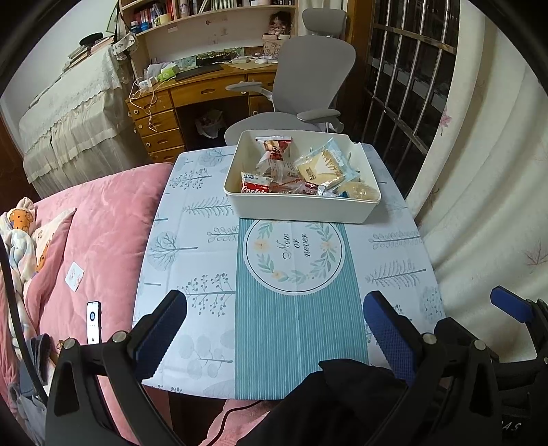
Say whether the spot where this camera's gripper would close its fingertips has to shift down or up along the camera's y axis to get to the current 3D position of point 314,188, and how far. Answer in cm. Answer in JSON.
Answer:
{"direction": "up", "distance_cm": 12.8}

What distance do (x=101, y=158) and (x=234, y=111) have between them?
1.142m

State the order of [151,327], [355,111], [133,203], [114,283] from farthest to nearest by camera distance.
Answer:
[355,111]
[133,203]
[114,283]
[151,327]

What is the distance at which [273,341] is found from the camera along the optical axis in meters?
0.320

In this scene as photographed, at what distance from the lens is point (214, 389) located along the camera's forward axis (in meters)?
0.272

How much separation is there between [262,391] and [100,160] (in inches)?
68.63

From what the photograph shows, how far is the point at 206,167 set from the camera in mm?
563

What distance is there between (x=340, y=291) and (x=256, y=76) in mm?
1206

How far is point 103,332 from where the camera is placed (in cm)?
42.6

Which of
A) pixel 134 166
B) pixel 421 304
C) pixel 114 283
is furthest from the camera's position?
pixel 134 166

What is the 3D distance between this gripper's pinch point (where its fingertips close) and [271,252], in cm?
28.0

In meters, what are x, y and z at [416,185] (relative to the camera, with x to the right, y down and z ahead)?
(0.349, -0.114, 0.421)

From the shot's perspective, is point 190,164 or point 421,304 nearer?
point 421,304

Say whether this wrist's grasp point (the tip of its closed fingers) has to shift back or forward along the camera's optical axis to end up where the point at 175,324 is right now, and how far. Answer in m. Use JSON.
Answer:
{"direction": "back", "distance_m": 0.038}

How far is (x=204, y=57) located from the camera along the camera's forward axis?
1097mm

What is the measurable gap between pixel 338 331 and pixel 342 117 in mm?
1048

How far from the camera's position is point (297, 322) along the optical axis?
337mm

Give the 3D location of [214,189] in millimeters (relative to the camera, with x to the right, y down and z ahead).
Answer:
(-147, -108, 513)

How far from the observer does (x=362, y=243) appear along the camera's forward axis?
417 millimetres

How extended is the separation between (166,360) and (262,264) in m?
0.260

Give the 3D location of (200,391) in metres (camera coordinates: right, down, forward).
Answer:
(-0.123, 0.268, 0.269)

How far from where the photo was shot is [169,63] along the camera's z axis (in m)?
1.011

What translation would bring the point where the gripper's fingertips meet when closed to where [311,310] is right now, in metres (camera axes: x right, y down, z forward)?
(0.067, 0.101, 0.217)

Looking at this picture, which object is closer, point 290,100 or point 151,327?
point 151,327

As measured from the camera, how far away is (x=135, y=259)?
55.8cm

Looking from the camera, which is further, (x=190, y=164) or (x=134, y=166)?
(x=134, y=166)

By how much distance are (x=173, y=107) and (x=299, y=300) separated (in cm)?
134.7
